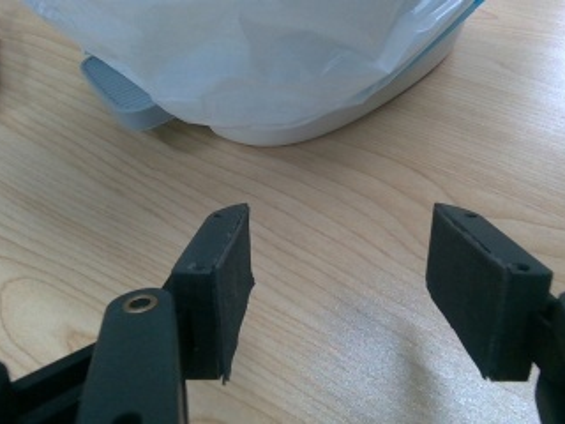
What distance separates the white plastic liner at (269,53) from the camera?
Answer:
around 11.6 cm
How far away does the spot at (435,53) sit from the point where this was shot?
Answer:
around 19.4 cm
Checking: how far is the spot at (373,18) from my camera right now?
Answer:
around 11.3 cm
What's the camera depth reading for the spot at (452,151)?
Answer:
around 17.2 cm
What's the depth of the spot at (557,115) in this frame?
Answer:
around 17.7 cm
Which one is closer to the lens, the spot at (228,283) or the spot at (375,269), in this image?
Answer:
the spot at (228,283)
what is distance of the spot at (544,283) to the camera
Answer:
around 6.5 cm
